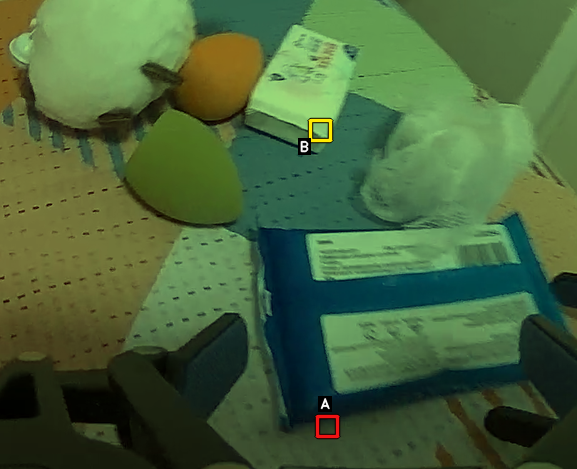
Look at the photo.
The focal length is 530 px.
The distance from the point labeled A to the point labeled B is 0.132 m.
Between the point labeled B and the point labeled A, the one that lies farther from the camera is the point labeled B.
